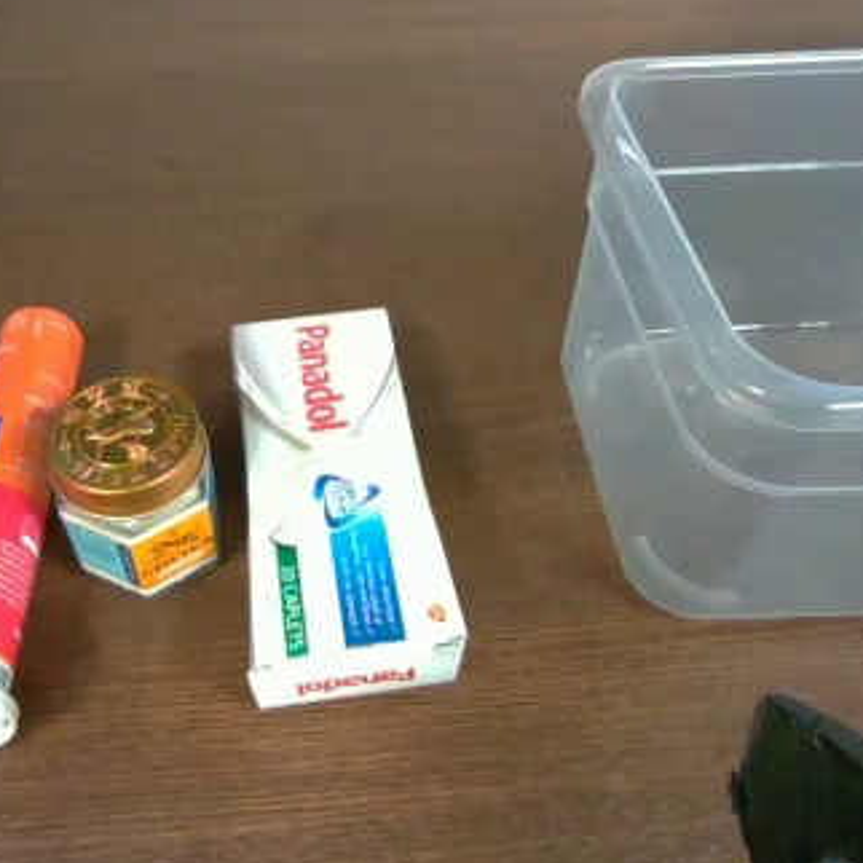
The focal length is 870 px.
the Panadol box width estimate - 46mm
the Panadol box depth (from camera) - 208mm
